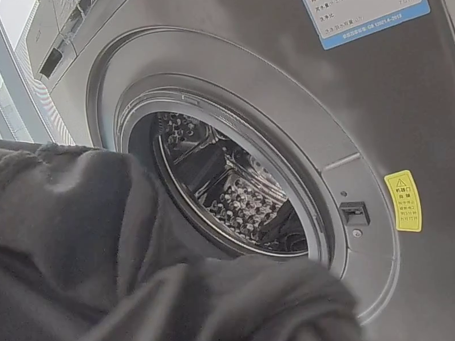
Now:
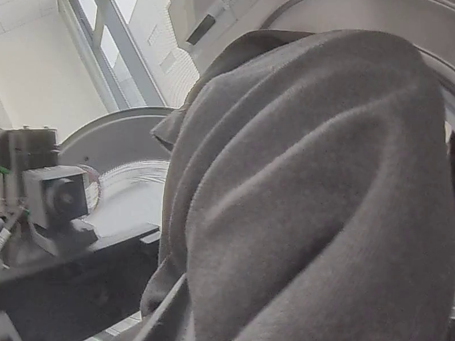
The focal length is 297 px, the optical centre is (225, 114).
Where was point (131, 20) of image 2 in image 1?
[19, 41]
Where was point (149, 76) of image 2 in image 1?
[33, 103]
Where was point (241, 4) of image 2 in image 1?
[80, 40]
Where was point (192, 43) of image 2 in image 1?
[46, 76]
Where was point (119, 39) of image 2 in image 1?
[2, 61]
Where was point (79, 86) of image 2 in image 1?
out of view
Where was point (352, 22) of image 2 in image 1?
[168, 62]
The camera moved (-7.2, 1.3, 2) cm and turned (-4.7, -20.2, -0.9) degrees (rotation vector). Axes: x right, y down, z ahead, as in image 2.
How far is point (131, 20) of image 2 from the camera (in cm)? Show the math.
Match in image 1: (19, 41)
Lens distortion: too large to triangulate
Depth by eye: about 256.0 cm
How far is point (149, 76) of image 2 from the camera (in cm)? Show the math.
Match in image 1: (33, 103)
Lens distortion: too large to triangulate
Depth by eye: about 278.1 cm
